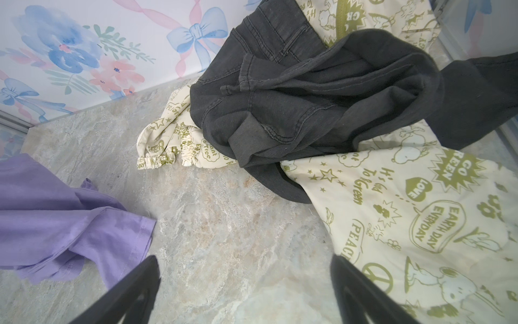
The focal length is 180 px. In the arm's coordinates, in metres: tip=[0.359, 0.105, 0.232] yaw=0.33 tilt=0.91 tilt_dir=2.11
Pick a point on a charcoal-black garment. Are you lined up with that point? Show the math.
Charcoal-black garment: pixel (288, 98)
Going straight down, the gripper lands at: (280, 252)
Error right in the image ≈ 0.036 m
Error up in the image ≈ 0.186 m
Image right, in the arm's axes = (cos(yaw), sin(yaw)) = (cos(0.33), sin(0.33)) = (0.946, 0.324)
Image up, in the arm's axes = (-sin(yaw), cos(yaw)) = (-0.324, 0.946)
Move = error right × image right + error up × image up = 0.036 × (0.946, 0.324) + 0.186 × (-0.324, 0.946) = (-0.026, 0.188) m
Target = tip + move = (0.359, 0.105) + (-0.026, 0.188) = (0.333, 0.293) m
Distance to move = √((-0.026)² + 0.188²) = 0.190 m
Lined up (within 0.02 m)? 0.190 ≥ 0.02, so no
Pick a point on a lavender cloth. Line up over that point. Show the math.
Lavender cloth: pixel (62, 224)
Going straight down, the gripper lands at: (280, 252)
Error right in the image ≈ -0.325 m
Error up in the image ≈ 0.042 m
Image right, in the arm's axes = (cos(yaw), sin(yaw)) = (cos(0.33), sin(0.33)) = (0.946, 0.324)
Image up, in the arm's axes = (-sin(yaw), cos(yaw)) = (-0.324, 0.946)
Move = error right × image right + error up × image up = -0.325 × (0.946, 0.324) + 0.042 × (-0.324, 0.946) = (-0.321, -0.066) m
Target = tip + move = (0.359, 0.105) + (-0.321, -0.066) = (0.038, 0.039) m
Distance to move = √((-0.321)² + (-0.066)²) = 0.328 m
Lined up before the move (within 0.02 m)? 0.328 ≥ 0.02, so no
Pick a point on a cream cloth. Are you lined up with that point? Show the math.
Cream cloth: pixel (171, 135)
Going straight down, the gripper lands at: (280, 252)
Error right in the image ≈ -0.220 m
Error up in the image ≈ 0.223 m
Image right, in the arm's axes = (cos(yaw), sin(yaw)) = (cos(0.33), sin(0.33)) = (0.946, 0.324)
Image up, in the arm's axes = (-sin(yaw), cos(yaw)) = (-0.324, 0.946)
Move = error right × image right + error up × image up = -0.220 × (0.946, 0.324) + 0.223 × (-0.324, 0.946) = (-0.280, 0.140) m
Target = tip + move = (0.359, 0.105) + (-0.280, 0.140) = (0.079, 0.245) m
Distance to move = √((-0.280)² + 0.140²) = 0.313 m
Lined up (within 0.02 m)? 0.313 ≥ 0.02, so no
